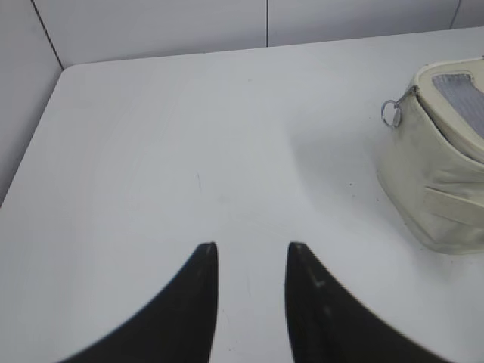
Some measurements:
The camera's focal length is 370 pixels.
* **the bag @ column 431, row 166 horizontal side vs hand:** right
* **camera range to the bag @ column 431, row 166 (mm):** 344
